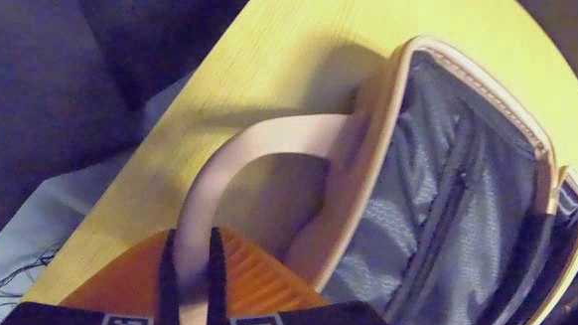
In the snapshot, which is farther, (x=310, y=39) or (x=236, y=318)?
(x=310, y=39)

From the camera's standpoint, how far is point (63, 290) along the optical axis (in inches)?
5.70

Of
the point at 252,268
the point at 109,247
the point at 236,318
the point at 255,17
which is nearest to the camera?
the point at 236,318

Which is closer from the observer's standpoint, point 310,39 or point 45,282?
point 45,282

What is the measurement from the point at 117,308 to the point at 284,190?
0.14 meters

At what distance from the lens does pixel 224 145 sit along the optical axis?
0.491 ft

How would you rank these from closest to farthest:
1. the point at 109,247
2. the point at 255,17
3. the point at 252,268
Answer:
the point at 252,268 < the point at 109,247 < the point at 255,17

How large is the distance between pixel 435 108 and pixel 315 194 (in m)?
0.12

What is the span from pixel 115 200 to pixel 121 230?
0.02m

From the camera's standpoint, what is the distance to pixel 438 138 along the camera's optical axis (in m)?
0.23

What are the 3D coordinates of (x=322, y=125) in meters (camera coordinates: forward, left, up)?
(0.175, -0.019, 0.022)

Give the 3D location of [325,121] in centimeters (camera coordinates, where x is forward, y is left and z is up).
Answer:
(17.5, -2.0, 2.5)

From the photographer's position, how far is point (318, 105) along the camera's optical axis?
226 millimetres

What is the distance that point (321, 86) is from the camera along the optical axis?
0.23 meters

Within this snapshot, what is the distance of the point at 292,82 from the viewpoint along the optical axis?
0.22 metres

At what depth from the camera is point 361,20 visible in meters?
0.26

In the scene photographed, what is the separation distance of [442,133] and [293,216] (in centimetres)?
13.4

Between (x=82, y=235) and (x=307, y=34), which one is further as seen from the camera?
(x=307, y=34)

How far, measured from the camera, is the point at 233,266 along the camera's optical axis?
0.381ft

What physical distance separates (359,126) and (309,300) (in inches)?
4.63

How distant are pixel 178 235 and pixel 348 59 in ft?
0.65

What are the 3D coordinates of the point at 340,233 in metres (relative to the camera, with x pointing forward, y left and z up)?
(0.149, -0.026, -0.038)

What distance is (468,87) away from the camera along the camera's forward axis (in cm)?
23.2
